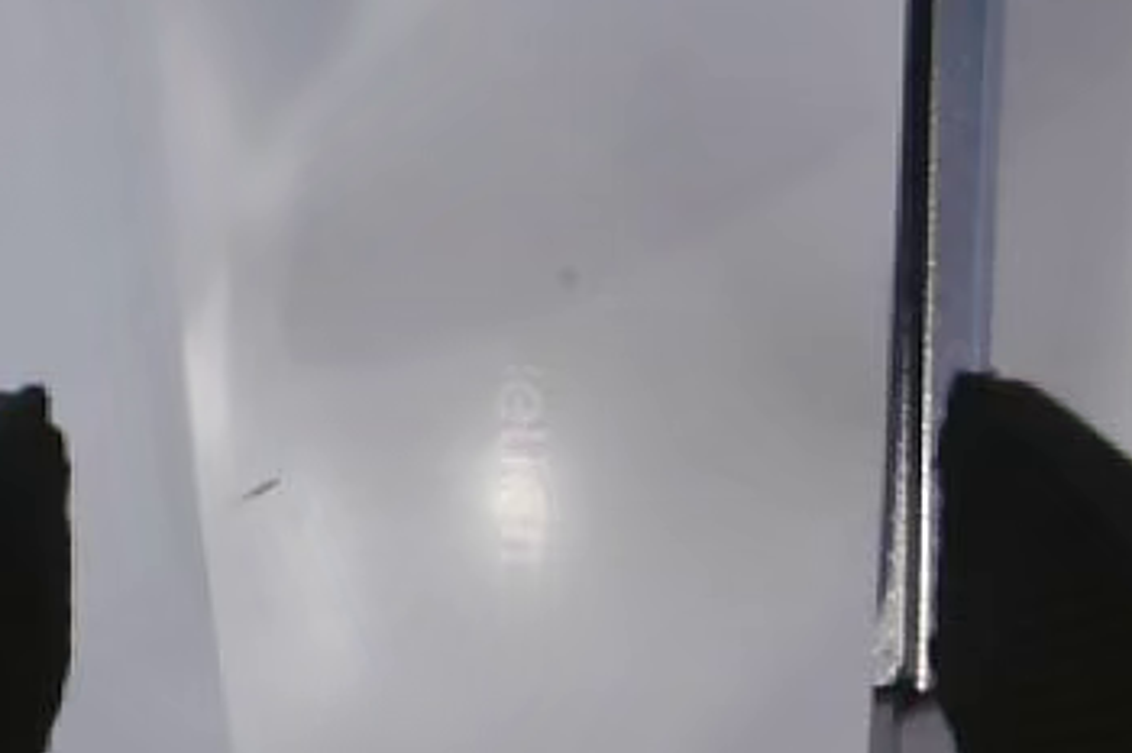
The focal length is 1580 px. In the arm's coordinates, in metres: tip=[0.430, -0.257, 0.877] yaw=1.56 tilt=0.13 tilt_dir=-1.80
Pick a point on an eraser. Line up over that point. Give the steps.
Eraser: at (535, 214)
Going straight down, the gripper lands at: (519, 342)
Offset right in the image ≈ 0.001 m
Offset up in the image ≈ 0.012 m
Image right, in the arm's axes = (cos(yaw), sin(yaw)) = (cos(1.56), sin(1.56)) = (0.011, 1.000)
Image up, in the arm's axes = (-sin(yaw), cos(yaw)) = (-1.000, 0.011)
Move = offset right × image right + offset up × image up = 0.001 × (0.011, 1.000) + 0.012 × (-1.000, 0.011) = (-0.012, 0.001) m
Goal = tip + move = (0.430, -0.257) + (-0.012, 0.001) = (0.418, -0.256) m
Distance to move = √((-0.012)² + 0.001²) = 0.012 m
Lined up to begin with (within 0.02 m)? 0.012 < 0.02, so yes
